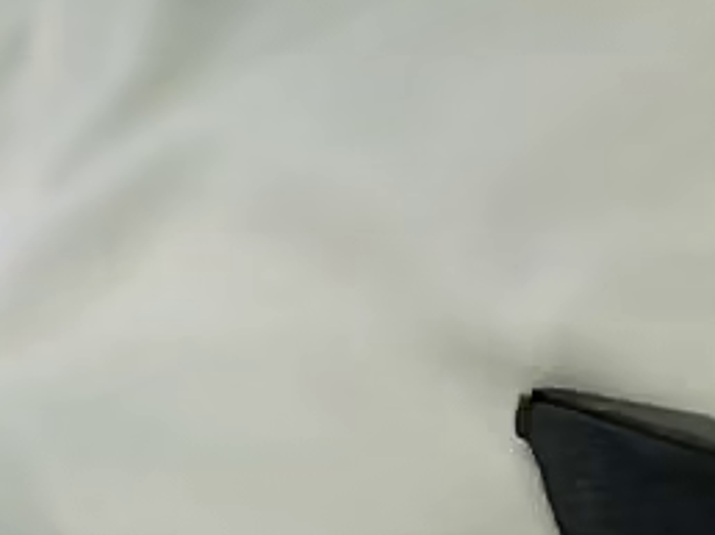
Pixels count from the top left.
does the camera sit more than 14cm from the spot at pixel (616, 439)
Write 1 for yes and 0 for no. 0
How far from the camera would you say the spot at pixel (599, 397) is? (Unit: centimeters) approx. 9.9cm
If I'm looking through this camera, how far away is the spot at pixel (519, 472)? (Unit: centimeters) approx. 10.4cm
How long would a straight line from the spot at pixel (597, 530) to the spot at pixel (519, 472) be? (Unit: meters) approx. 0.017m
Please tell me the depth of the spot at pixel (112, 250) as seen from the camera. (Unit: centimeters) approx. 13.8cm
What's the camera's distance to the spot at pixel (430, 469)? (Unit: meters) approx. 0.107m
